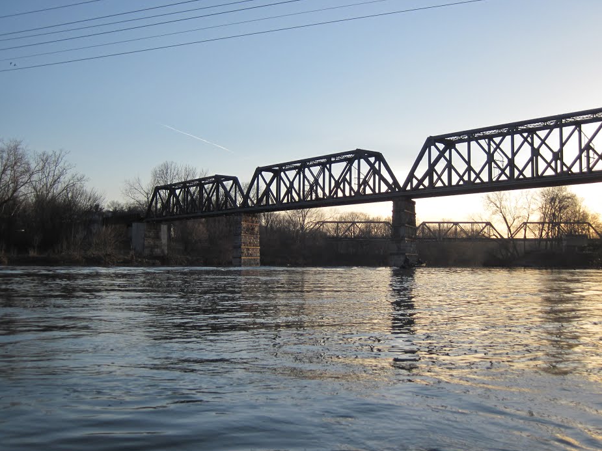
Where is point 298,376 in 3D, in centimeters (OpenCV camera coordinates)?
(-2, 133, 485)

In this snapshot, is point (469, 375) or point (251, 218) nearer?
point (469, 375)

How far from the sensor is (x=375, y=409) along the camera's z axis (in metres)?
3.79

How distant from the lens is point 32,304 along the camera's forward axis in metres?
12.0

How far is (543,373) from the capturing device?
4.96 m

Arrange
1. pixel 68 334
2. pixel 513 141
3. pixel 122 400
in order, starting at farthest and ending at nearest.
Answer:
1. pixel 513 141
2. pixel 68 334
3. pixel 122 400

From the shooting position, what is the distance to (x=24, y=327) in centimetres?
808

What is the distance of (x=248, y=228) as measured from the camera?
75905 mm

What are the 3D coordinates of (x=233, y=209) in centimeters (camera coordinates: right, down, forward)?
(-923, -214, 7608)

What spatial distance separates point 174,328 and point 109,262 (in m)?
53.0

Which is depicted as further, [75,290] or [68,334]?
[75,290]

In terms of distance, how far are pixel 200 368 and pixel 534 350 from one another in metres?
3.79

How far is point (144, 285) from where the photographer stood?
21.5 m

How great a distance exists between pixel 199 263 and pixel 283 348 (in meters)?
74.7

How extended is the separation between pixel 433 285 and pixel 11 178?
5353cm

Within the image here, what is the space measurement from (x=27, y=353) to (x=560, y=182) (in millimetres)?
48778

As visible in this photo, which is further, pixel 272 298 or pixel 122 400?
pixel 272 298

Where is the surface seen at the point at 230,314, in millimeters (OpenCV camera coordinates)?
(-1364, 1721, 10715)

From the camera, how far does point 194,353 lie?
603cm

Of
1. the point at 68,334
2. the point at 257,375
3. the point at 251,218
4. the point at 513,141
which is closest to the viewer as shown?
the point at 257,375

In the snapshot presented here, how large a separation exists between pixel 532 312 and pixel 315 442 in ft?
29.7

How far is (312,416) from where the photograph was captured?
11.9 ft

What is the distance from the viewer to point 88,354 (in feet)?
19.1
